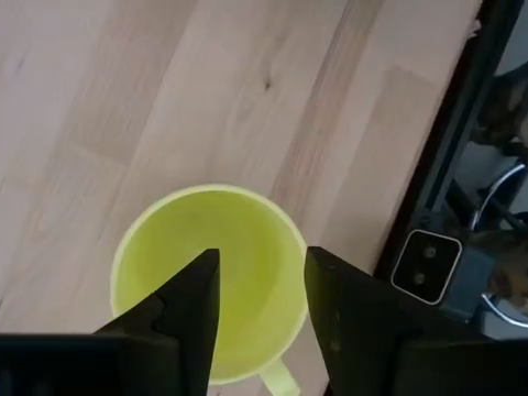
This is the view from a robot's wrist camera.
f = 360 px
Depth aside, aligning with the handle at [274, 378] needs a move of 15 mm right and 82 mm down.
The approach depth from the fingertips to the handle at [274, 378] is about 34 mm.
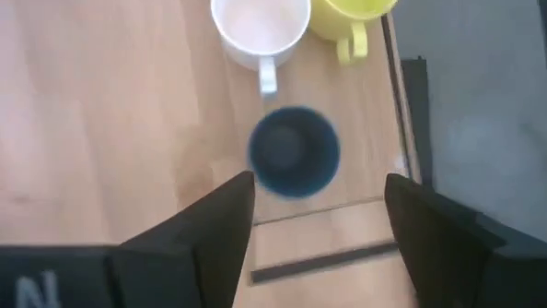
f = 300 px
Depth aside, aligning with the white mug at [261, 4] needs a move of 40 mm left and 76 mm up.
The approach depth from the fingertips to the white mug is about 194 mm.
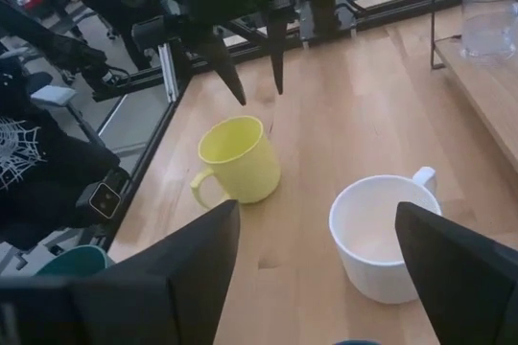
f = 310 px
The approach depth from the fingertips to the white mug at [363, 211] is about 159 mm.
